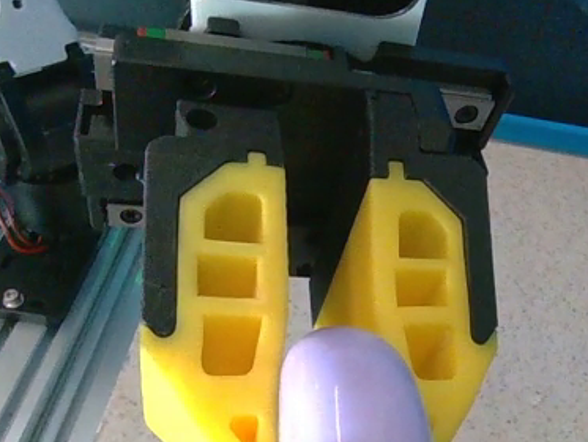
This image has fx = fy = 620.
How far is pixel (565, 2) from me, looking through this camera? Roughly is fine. 66 cm
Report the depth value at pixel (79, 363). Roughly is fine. 43 cm
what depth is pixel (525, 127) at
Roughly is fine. 74 cm
